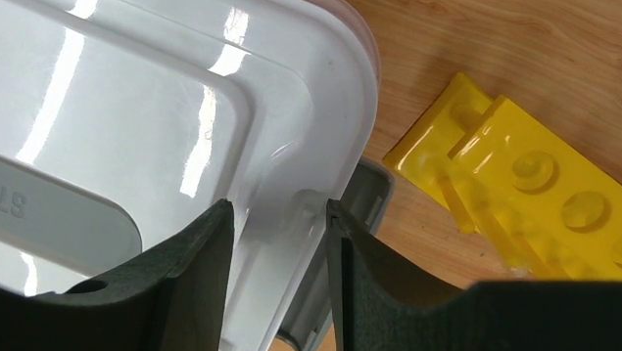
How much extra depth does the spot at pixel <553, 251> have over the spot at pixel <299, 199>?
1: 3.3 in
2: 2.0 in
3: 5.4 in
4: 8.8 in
3

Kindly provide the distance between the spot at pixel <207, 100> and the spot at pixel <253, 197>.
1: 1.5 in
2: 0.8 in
1

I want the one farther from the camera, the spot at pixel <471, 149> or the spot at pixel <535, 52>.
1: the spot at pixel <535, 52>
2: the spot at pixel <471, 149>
1

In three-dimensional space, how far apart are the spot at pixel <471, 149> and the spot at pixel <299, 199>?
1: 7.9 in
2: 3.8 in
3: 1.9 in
2

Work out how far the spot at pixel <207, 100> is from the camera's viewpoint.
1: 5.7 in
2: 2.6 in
1

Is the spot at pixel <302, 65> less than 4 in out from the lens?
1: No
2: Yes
1

